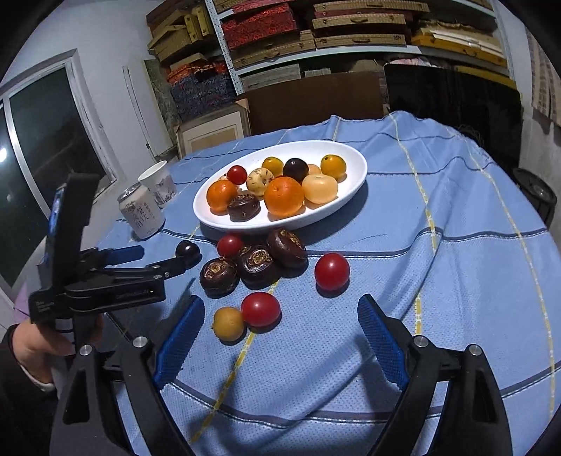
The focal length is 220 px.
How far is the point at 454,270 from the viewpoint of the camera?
0.15 m

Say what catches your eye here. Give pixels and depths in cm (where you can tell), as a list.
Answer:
- white oval plate (351, 182)
- tomato (261, 309): 15.9 cm
- small yellow fruit (229, 323): 15.7 cm
- paper cup (158, 182): 37.3 cm
- white drink can (142, 212): 30.7 cm
- dark cherry (188, 250): 23.9 cm

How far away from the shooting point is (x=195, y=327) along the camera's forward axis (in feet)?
0.32

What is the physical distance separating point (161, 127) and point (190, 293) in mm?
1662

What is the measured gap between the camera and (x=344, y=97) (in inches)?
39.74

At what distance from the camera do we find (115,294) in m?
0.12

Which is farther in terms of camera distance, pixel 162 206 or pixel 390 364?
pixel 162 206

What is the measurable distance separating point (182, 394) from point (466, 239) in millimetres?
308

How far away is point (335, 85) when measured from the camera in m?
0.98

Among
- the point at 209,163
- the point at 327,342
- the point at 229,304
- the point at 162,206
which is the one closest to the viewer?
the point at 327,342

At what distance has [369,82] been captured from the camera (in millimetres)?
904

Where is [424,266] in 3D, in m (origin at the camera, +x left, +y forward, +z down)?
(-0.117, 0.149, 0.022)

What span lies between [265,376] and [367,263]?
0.13 meters

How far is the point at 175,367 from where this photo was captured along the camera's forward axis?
6.9 centimetres

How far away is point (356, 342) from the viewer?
13.9 centimetres

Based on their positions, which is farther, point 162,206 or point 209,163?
point 209,163

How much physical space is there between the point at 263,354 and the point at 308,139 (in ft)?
1.59

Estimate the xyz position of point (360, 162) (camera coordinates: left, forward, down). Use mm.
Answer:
(-110, 273, -106)
